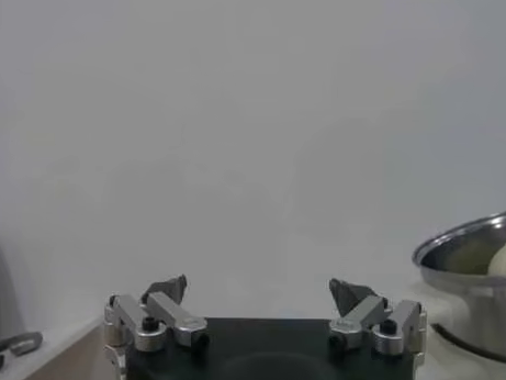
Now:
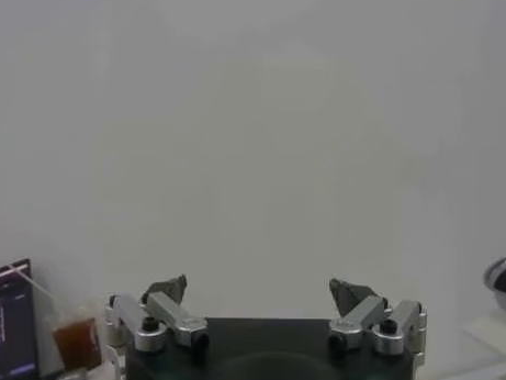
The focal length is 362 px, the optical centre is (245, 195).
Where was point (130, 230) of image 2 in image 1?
[89, 201]
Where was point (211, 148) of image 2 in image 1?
[173, 123]
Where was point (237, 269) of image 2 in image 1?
[195, 242]
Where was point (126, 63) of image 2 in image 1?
[88, 30]
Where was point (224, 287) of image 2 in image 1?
[182, 259]
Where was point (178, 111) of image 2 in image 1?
[141, 83]
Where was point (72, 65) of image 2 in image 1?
[31, 28]
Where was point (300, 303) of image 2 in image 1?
[254, 276]
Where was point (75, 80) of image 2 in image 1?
[33, 44]
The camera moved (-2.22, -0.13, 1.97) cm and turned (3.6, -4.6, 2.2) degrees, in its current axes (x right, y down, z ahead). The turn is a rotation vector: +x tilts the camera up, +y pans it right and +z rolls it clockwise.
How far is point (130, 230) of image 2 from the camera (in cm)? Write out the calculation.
Same point in image 1: (89, 201)
Lens distortion: small
Corrected for the turn = (89, 201) rotated by (-3.6, 4.6, -2.2) degrees = (123, 229)
Shift in x = 123 - 130 = -7 px, too small to triangulate
Depth by eye ≈ 73.5 cm
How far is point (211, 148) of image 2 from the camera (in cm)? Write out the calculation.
Same point in image 1: (173, 123)
Lens distortion: small
Corrected for the turn = (173, 123) rotated by (-3.6, 4.6, -2.2) degrees = (201, 149)
Shift in x = 201 - 211 = -10 px
Pixels from centre = 201 - 245 = -44 px
Depth = (focal length * move right - pixels from centre * move ahead) / shift = (362 * (-2.22) - (-44) * 1.97) / (-10) = (-803.64 - (-86.68)) / (-10) = -716.96 / (-10) = 71.7 cm
